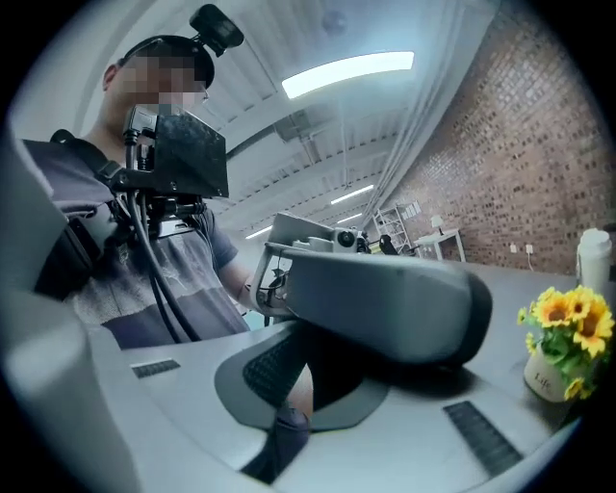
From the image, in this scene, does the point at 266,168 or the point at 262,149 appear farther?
the point at 266,168

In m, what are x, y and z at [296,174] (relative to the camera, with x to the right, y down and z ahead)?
(-0.196, -1.468, 2.866)

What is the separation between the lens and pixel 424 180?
234.2 cm

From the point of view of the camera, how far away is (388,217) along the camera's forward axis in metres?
4.513

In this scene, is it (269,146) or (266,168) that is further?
(266,168)

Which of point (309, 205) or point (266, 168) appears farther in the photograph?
point (309, 205)

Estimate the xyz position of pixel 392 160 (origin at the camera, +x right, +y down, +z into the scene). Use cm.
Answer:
(183.6, -180.6, 258.4)

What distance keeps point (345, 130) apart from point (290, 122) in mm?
999

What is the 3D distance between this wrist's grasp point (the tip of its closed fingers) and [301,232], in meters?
0.073

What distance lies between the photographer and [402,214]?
3.983 m

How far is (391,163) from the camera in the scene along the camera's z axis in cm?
273.9

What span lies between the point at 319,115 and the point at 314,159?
1.016 m

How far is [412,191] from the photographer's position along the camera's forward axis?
2.968m

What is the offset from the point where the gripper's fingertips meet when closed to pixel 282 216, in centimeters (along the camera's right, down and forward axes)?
(-1.5, -8.0, 2.8)

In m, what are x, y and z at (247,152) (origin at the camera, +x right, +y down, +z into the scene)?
(-0.750, -1.184, 1.610)

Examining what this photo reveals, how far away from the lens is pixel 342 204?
4988 millimetres

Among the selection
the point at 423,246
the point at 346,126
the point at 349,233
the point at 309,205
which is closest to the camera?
the point at 349,233

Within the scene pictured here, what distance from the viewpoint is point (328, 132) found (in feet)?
6.600

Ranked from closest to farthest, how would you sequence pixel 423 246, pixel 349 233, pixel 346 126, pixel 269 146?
pixel 349 233
pixel 269 146
pixel 346 126
pixel 423 246

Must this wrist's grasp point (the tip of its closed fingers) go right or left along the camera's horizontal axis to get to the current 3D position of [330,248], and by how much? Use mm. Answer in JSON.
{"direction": "right", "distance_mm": 30}

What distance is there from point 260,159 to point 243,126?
0.549 meters

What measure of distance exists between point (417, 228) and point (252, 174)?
411.2 centimetres

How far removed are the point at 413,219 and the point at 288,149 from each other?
3607 mm

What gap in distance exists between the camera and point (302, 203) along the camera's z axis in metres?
4.610

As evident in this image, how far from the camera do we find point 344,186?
14.020 ft

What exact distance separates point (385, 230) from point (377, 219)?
535 mm
